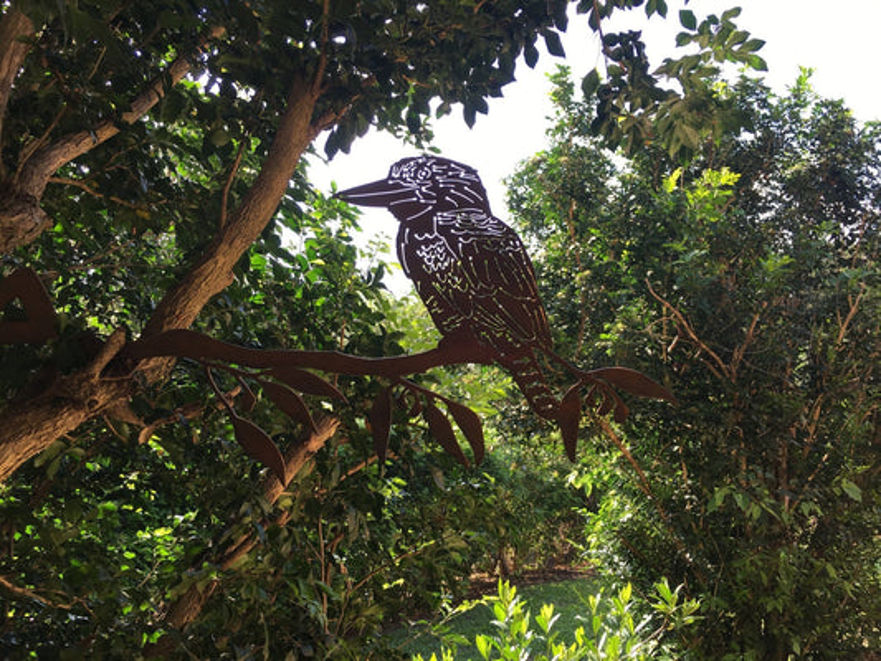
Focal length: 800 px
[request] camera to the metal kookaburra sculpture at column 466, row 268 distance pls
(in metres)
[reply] Approx. 1.09 m
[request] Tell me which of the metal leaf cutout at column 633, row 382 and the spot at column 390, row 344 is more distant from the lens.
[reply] The spot at column 390, row 344
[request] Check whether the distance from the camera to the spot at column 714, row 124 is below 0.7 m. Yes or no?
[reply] No
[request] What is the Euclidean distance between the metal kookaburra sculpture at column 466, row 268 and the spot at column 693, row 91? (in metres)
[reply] Approx. 0.79 m
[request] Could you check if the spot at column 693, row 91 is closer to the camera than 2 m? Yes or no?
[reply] Yes
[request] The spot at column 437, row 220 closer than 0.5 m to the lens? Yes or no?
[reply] No
